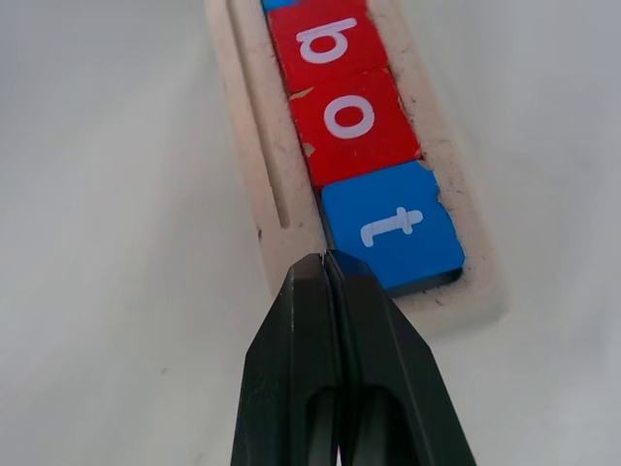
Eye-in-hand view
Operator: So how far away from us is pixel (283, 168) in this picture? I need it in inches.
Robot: 4.2
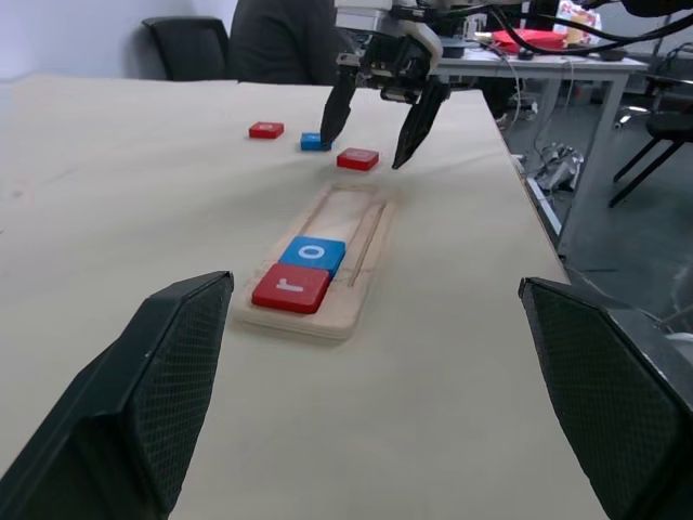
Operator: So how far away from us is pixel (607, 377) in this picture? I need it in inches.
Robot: 2.7
